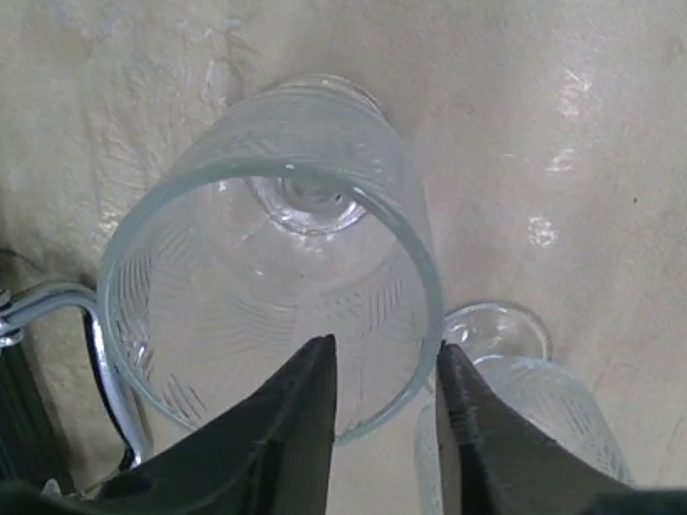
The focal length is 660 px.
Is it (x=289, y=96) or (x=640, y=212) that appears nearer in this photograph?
(x=289, y=96)

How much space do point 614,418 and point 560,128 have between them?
0.143m

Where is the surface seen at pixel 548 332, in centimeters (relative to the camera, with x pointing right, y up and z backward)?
(8.6, -3.2, -26.7)

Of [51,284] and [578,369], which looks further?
[578,369]

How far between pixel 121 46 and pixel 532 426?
186mm

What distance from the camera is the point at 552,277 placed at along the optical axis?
254 mm

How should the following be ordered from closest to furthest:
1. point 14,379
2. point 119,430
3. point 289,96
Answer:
point 289,96
point 14,379
point 119,430

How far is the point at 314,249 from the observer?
237 mm

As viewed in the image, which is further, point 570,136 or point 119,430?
point 119,430

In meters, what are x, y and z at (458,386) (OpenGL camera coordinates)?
(0.019, -0.021, -0.107)

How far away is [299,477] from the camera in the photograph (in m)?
0.096

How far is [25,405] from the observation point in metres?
0.267

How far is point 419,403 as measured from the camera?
0.286 metres

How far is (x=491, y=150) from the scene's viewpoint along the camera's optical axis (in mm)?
230

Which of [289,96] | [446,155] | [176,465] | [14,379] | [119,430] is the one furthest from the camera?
[119,430]

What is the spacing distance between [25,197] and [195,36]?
0.284 feet

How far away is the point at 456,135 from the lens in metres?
0.229

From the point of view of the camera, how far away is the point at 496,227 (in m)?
0.245

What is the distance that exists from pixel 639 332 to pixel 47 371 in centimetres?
24.6

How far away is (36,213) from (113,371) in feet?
0.224

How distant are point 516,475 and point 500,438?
0.045 ft

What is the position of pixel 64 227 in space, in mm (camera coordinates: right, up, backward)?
(-101, 11, -250)

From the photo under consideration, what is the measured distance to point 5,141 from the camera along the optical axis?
0.771 ft
